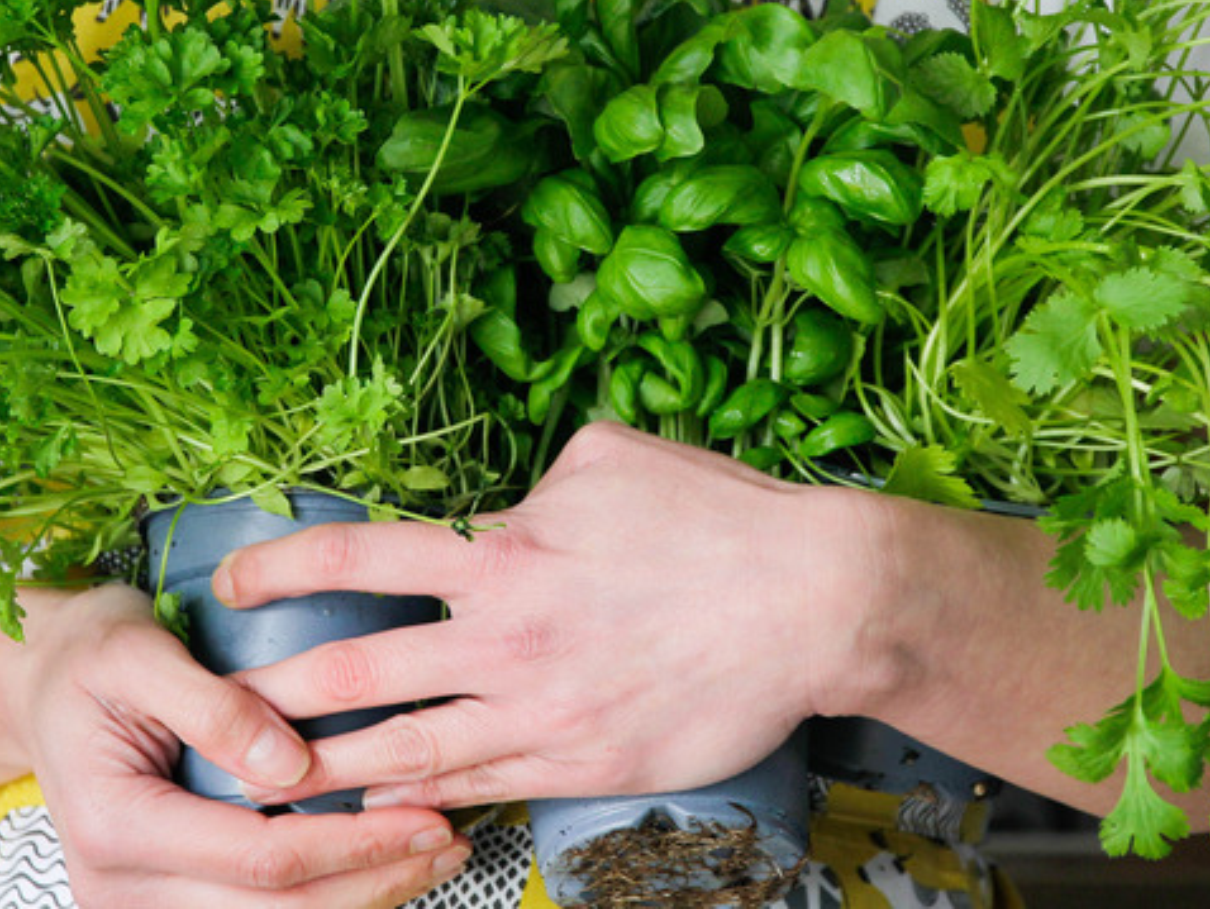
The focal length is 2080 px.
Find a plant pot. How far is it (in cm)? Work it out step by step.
Location: (267, 624)
Endpoints: (218, 502), (343, 811)
Apparent size = √((343 - 218)² + (811 - 502)²) = 333 px
Physical size ≈ 9.2 cm
Depth = focal length × physical size / apparent size = 2080 × 9.2 / 333 = 57.5 cm
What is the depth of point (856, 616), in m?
0.54
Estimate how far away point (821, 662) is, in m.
0.54
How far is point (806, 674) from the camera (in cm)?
54.3
